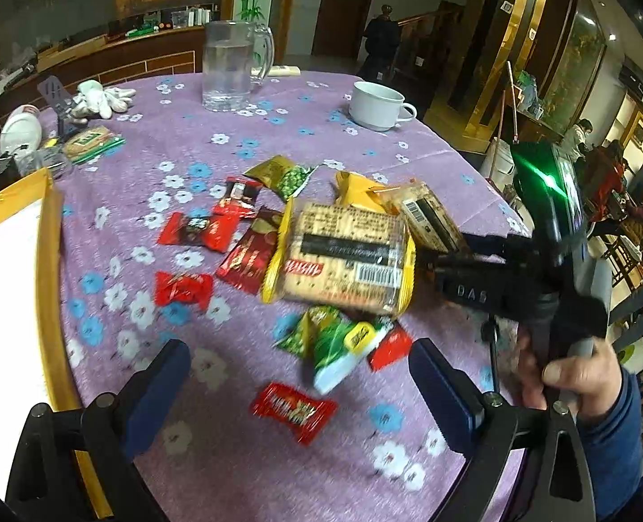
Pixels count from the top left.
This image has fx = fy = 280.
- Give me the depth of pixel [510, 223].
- approx. 32.4 centimetres
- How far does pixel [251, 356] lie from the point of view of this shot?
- approx. 16.4 centimetres
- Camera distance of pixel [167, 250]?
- approx. 19.5 centimetres
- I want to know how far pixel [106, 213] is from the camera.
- approx. 19.9 centimetres
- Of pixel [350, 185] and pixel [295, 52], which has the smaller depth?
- pixel [350, 185]
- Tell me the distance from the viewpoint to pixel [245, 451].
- approx. 12.5 centimetres
